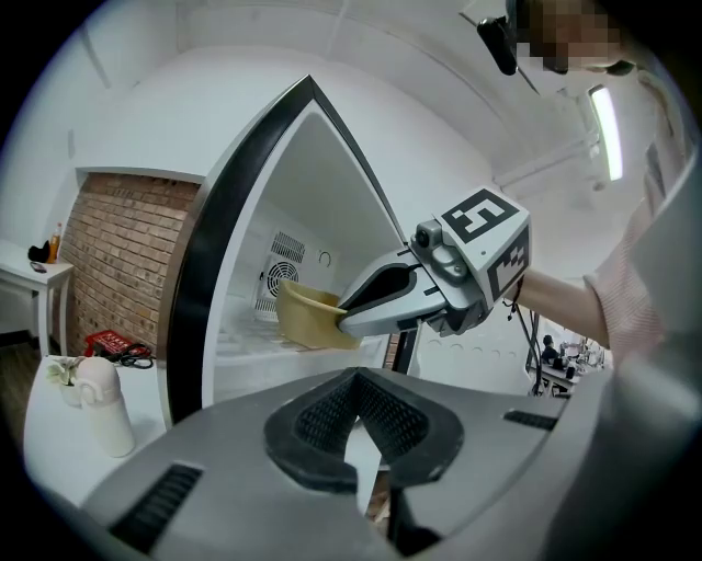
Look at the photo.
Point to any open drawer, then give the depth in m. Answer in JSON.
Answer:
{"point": null, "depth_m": null}
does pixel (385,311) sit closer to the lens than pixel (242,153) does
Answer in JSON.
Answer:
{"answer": false}
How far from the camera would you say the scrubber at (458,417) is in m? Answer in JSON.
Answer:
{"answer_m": null}
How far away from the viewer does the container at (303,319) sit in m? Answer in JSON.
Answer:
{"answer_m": 0.152}
